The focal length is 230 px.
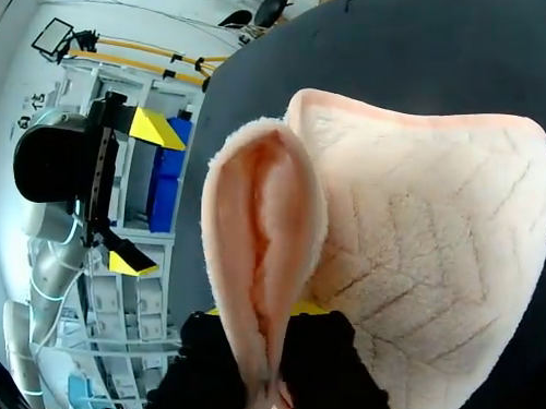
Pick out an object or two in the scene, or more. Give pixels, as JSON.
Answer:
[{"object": "pink cloth", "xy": [264, 228]}]

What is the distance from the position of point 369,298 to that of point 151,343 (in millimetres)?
2540

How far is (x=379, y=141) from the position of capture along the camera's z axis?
0.136 metres

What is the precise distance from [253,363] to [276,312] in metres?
0.019

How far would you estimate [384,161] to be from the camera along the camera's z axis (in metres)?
0.132

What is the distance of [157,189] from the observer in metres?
1.528

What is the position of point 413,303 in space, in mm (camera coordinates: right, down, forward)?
(79, 55, 103)

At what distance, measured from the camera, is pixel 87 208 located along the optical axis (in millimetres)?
159

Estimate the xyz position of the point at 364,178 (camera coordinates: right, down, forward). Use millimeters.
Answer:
(60, -18, 143)

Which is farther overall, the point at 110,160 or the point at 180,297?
the point at 180,297

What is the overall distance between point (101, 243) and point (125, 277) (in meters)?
1.963

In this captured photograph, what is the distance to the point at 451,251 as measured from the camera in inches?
3.60

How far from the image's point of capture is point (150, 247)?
5.502ft

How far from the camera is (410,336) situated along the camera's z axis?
9.9 cm

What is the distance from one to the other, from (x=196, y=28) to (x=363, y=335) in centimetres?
223.4

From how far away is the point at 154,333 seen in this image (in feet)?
5.920

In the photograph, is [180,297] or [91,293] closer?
[180,297]

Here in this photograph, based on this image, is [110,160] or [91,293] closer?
[110,160]
